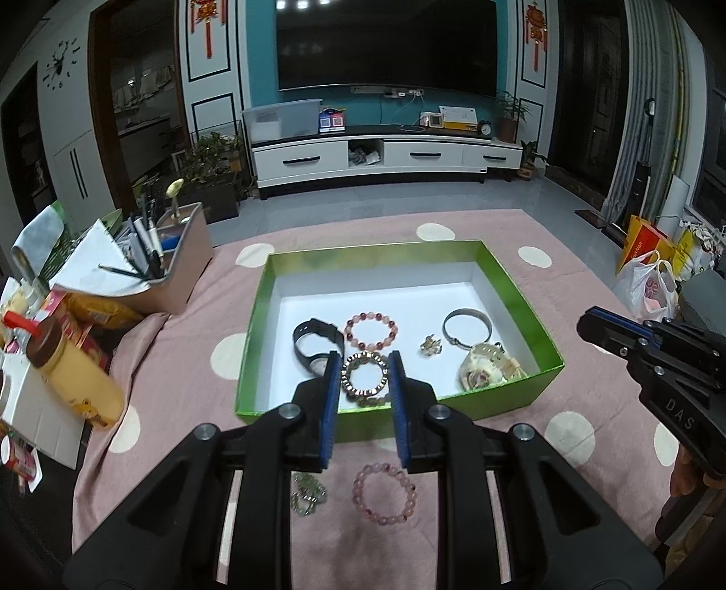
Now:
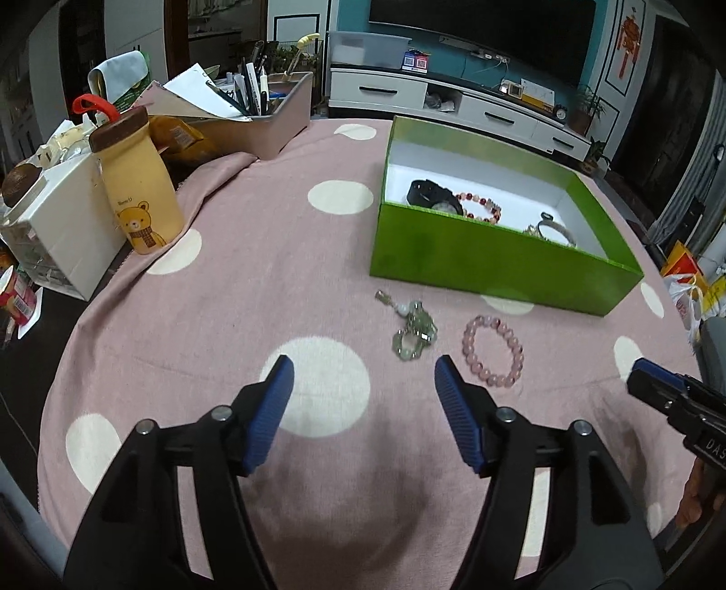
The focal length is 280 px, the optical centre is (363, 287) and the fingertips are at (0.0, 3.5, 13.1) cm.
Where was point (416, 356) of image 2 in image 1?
[310, 512]
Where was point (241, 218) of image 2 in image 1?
[164, 392]
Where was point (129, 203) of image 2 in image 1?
[76, 401]
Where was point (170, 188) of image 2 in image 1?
[102, 376]
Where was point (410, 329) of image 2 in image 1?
[300, 492]
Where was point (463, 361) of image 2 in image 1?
[354, 509]
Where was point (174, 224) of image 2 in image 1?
[116, 402]
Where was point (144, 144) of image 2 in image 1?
[68, 350]
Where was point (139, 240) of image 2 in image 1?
[94, 422]
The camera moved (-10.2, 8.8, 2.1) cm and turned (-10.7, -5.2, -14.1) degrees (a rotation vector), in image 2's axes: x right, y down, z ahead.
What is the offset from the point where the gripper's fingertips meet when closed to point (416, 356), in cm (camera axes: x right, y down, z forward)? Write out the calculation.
In image 1: (310, 512)
Lens distortion: too large to triangulate
Estimated depth ~ 18.6 cm
Right of the camera ~ 3.7 cm
Down from the camera ~ 4.8 cm
Offset = (right, down, depth) - fingertips = (3.7, 4.8, 18.6) - (0.0, 3.5, 13.1) = (3.7, 1.3, 5.5) cm
Between the fingers? no
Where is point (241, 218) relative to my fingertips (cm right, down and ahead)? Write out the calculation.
In image 1: (164, 392)
Lens distortion: too large to triangulate
Estimated depth ~ 26.1 cm
Right of the camera ~ -12.4 cm
Down from the camera ~ -7.1 cm
Offset = (right, down, depth) - fingertips = (-12.4, -7.1, 26.1) - (0.0, 3.5, 13.1) = (-12.4, -10.6, 13.0) cm
Between the fingers? no
